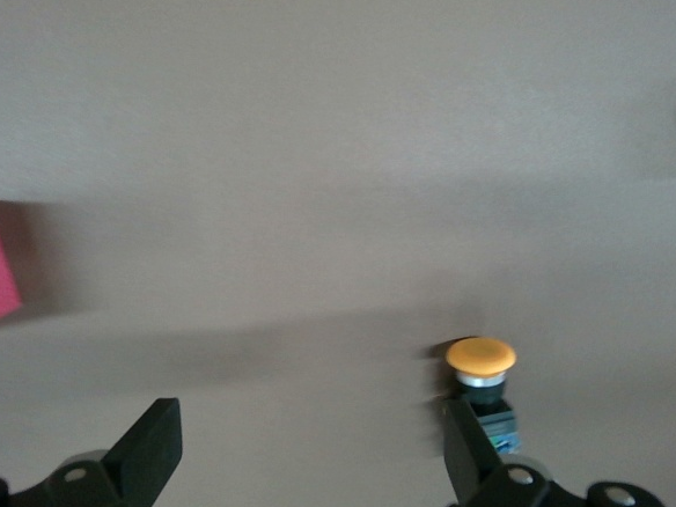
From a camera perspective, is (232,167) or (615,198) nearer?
(232,167)

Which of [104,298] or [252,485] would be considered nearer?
[104,298]

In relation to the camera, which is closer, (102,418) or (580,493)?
(102,418)

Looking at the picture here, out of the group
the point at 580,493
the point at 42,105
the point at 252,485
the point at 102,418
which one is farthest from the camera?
the point at 580,493

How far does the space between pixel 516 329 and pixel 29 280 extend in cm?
29.0

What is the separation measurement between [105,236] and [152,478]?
0.508ft

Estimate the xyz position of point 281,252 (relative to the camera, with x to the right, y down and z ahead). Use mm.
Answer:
(-32, 0, 260)

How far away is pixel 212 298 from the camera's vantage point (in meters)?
0.26

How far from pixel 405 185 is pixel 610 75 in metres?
0.14

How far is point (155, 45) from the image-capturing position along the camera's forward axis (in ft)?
0.76

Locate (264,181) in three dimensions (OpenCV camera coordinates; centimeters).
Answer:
(-4.1, -4.0, 25.2)

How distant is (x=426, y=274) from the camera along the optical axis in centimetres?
27.6

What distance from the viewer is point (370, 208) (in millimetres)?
264

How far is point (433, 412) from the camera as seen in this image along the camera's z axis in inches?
11.53

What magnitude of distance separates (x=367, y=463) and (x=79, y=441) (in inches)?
6.92

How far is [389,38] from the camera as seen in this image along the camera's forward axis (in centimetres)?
24.9

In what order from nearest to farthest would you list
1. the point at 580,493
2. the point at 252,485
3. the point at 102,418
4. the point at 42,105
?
the point at 42,105, the point at 102,418, the point at 252,485, the point at 580,493

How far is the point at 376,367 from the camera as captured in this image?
0.28 meters

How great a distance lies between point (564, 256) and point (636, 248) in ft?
0.17

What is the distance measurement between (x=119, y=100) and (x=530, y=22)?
23.4 cm

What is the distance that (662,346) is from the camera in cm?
31.1

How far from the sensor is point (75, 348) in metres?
0.25

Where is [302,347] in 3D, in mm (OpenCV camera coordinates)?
(-21, 57, 272)
